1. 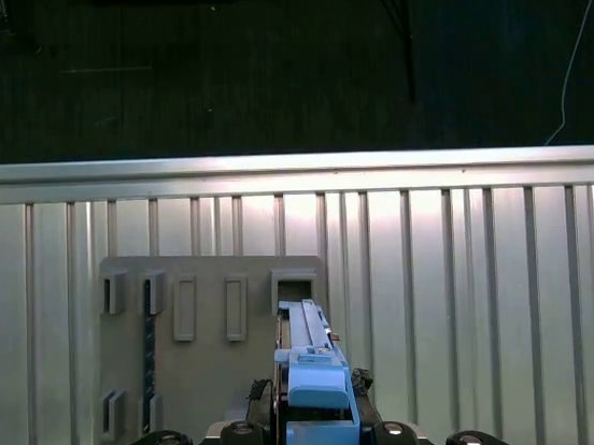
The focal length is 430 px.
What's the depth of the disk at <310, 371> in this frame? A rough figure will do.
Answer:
I'd say 140 mm.
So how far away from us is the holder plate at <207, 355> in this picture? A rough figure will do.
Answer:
Somewhere near 386 mm.
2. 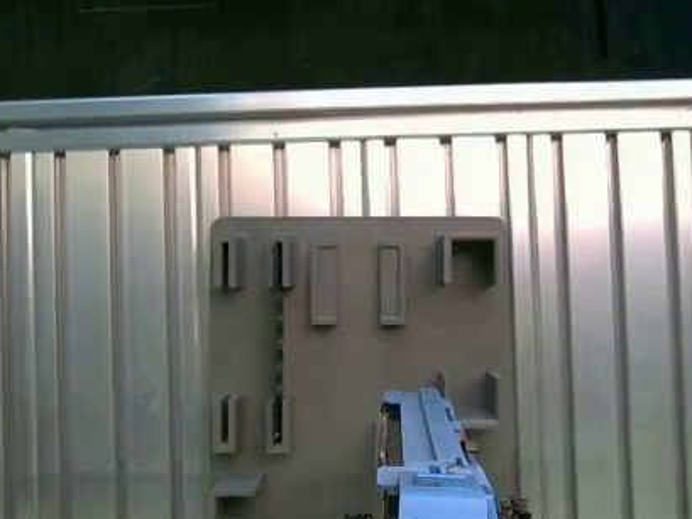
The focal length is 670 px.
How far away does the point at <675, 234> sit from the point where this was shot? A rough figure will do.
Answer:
Approximately 465 mm.
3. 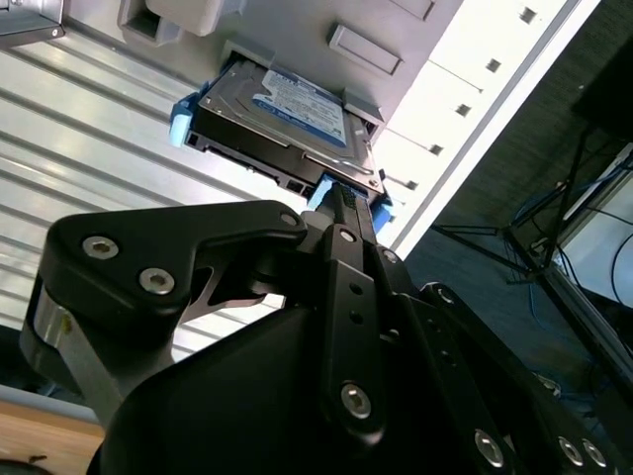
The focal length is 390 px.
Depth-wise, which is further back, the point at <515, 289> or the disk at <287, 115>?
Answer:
The point at <515, 289> is further.
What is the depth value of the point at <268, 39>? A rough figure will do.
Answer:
Its depth is about 294 mm.
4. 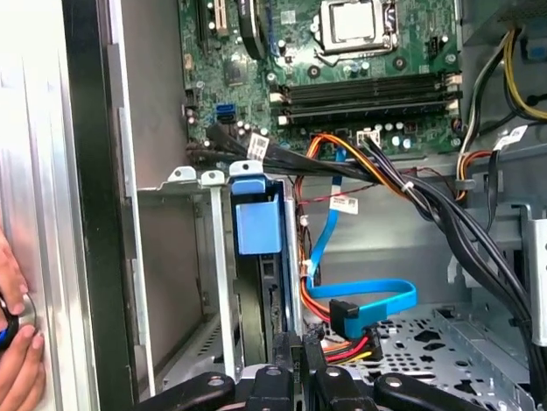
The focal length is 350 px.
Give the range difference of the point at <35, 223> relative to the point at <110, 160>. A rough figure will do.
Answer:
It's 194 mm deeper.
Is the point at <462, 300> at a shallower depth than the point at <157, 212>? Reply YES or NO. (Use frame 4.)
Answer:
NO
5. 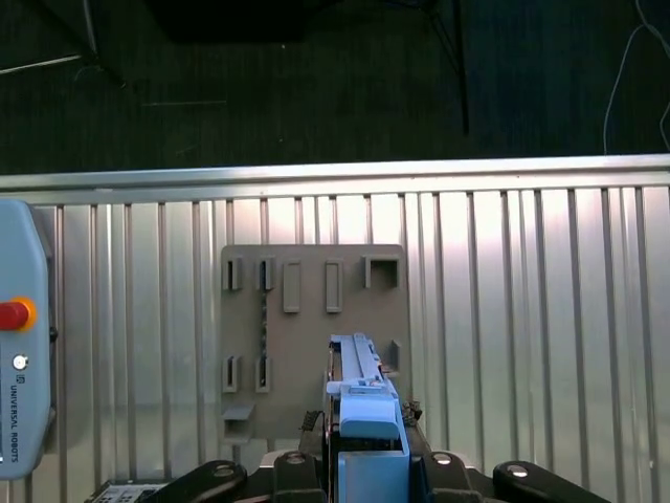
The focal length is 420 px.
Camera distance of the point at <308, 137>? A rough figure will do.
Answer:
The depth is 1292 mm.
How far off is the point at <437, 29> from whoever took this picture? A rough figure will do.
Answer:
Estimated at 1252 mm.
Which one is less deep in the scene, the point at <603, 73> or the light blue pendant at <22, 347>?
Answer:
the light blue pendant at <22, 347>
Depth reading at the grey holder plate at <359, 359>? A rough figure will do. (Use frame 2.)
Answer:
464 mm.
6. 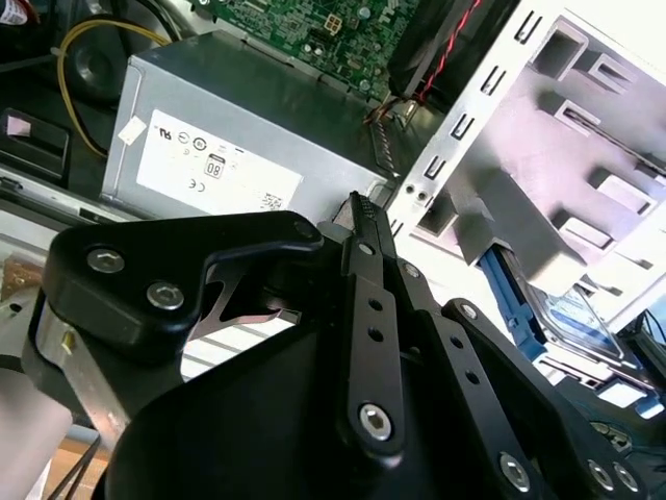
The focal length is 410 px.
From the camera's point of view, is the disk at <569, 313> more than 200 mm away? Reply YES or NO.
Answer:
YES
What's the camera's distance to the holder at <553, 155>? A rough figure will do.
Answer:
The camera is 355 mm from the holder at <553, 155>.
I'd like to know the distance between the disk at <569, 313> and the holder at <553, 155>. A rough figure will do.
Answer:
They're about 135 mm apart.
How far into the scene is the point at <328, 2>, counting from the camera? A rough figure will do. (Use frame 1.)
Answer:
Approximately 1231 mm.
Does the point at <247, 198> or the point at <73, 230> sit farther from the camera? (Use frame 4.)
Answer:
The point at <73, 230> is the more distant one.
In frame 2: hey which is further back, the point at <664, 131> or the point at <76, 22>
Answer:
That's the point at <76, 22>.
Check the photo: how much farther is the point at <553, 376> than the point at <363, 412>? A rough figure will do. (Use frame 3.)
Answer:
My estimate is 1694 mm.
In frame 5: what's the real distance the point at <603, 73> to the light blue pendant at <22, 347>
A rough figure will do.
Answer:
Estimated: 1646 mm.
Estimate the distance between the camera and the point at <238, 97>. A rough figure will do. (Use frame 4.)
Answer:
Roughly 318 mm.
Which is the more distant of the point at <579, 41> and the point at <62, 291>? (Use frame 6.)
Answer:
I'd go with the point at <579, 41>.
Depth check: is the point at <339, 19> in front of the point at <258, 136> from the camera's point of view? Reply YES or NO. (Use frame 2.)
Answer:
NO
